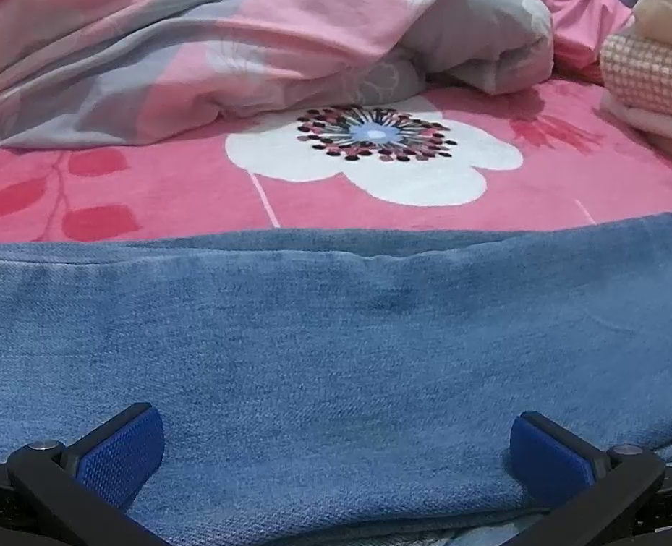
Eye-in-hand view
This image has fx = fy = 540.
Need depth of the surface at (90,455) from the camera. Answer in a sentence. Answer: Measured from the camera, the surface at (90,455) is 9.6 cm away.
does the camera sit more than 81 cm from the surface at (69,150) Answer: no
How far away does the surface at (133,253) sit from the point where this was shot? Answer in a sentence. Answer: The distance from the camera to the surface at (133,253) is 19.5 cm.
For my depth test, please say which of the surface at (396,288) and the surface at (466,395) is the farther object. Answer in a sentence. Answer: Looking at the surface at (396,288) and the surface at (466,395), the one further back is the surface at (396,288).
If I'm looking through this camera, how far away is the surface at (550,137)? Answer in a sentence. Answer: The distance between the lens and the surface at (550,137) is 50.5 cm.
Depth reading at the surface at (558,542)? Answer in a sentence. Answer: Looking through the camera, the surface at (558,542) is about 6.3 cm away.
